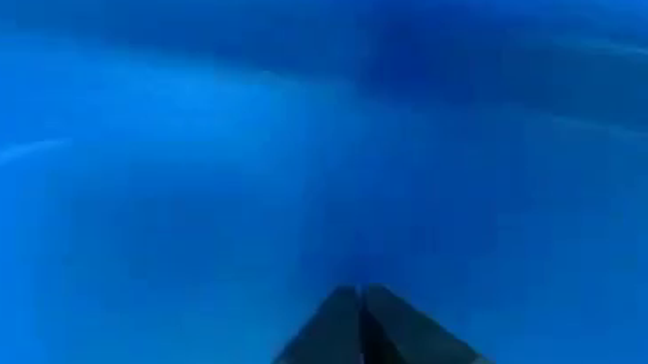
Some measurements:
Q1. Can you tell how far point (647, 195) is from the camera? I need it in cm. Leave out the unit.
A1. 10.6

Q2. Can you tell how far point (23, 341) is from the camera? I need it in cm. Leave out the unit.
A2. 11.5

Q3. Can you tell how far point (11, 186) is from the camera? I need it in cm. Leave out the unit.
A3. 10.8

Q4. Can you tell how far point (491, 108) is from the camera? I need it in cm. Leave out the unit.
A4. 10.3

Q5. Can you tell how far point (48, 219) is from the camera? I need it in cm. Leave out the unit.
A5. 10.9

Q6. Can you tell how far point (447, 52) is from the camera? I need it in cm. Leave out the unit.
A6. 9.8

